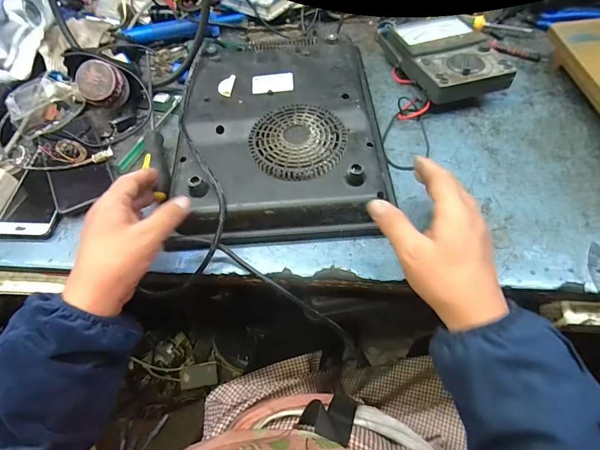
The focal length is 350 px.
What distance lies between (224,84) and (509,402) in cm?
46.8

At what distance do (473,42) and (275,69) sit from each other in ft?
0.93

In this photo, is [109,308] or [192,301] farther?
[192,301]

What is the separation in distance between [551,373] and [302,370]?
37.9 cm

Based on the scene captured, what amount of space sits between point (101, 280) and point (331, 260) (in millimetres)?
232

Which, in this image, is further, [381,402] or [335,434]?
[381,402]

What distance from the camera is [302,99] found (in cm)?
46.0

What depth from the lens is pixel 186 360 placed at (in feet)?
3.59

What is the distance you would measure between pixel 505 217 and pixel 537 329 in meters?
0.17

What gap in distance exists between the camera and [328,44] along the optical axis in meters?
0.52

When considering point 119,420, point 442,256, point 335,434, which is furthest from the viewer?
point 119,420

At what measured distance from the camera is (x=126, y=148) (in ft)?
1.65

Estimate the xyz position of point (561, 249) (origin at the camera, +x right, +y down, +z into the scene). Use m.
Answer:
(0.283, 0.026, 0.395)

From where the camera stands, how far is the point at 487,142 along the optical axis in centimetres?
47.7

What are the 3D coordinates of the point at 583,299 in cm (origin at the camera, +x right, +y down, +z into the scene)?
(29.5, 7.8, 38.0)

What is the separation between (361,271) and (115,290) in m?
0.25

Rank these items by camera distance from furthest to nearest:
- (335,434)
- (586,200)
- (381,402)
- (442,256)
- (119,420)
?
(119,420), (381,402), (586,200), (335,434), (442,256)

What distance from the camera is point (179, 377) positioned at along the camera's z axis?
41.82 inches

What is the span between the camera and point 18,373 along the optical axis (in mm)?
260

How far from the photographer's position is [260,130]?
0.43 m

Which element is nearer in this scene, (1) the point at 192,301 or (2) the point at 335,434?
(2) the point at 335,434

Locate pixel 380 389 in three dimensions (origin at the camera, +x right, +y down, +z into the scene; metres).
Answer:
(0.142, 0.295, 0.630)

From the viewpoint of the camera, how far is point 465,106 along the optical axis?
512 mm
